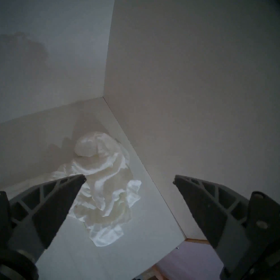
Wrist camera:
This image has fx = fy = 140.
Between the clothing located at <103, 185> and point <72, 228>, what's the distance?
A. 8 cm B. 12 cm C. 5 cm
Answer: B. 12 cm
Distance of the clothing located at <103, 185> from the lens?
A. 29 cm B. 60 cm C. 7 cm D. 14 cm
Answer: A. 29 cm
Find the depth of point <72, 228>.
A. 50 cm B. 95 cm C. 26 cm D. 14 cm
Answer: C. 26 cm
